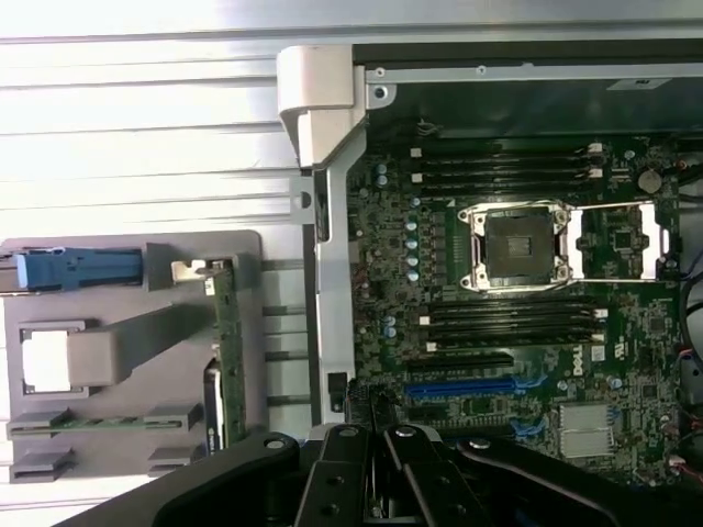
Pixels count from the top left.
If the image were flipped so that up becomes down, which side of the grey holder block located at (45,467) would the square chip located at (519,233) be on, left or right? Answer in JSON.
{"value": "right"}
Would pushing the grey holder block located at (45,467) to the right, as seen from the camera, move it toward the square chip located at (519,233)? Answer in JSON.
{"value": "yes"}
